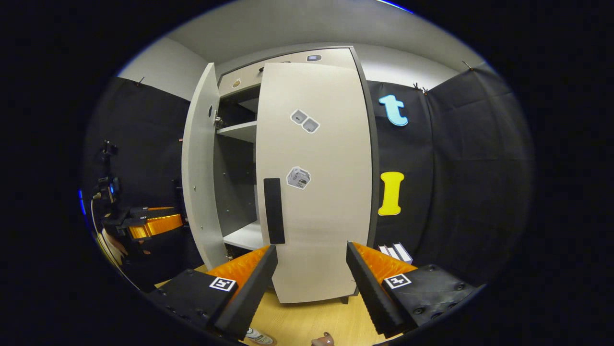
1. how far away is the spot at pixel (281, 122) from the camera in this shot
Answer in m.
0.305 m.
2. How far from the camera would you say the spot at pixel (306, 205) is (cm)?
31.6 cm.
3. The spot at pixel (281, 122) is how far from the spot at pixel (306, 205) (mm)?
208 mm.
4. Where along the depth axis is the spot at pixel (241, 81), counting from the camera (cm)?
41.2 cm.
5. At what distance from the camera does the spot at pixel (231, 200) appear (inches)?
21.3 in.
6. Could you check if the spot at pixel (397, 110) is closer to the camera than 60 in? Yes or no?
Yes.
